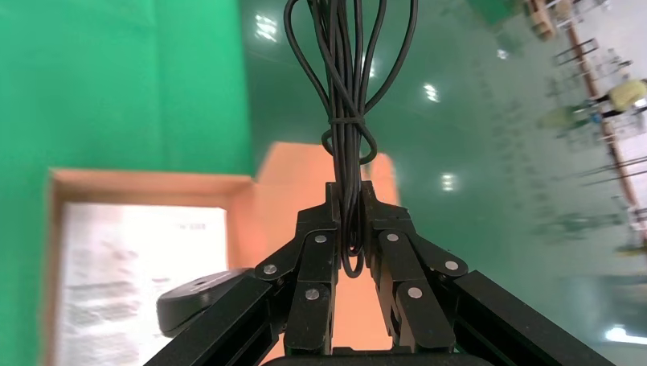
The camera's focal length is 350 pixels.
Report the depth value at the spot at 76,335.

Around 0.290 m

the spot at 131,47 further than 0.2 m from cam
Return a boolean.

True

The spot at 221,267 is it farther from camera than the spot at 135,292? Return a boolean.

True

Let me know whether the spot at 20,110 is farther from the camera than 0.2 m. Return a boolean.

True

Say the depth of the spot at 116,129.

Around 0.368 m

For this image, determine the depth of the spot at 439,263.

Around 0.100 m

